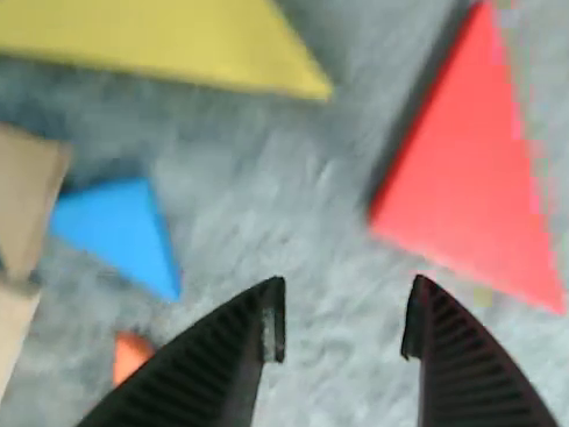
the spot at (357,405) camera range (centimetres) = 17.3
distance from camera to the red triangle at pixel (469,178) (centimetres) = 14.9
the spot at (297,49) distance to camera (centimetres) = 13.7
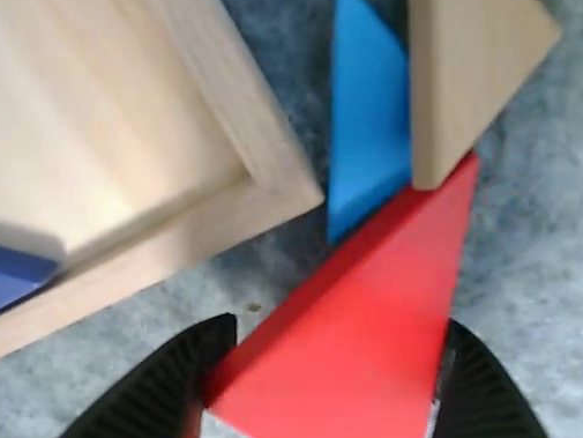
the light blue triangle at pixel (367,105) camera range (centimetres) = 9.4
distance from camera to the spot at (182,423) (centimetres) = 8.8
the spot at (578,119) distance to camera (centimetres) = 10.1
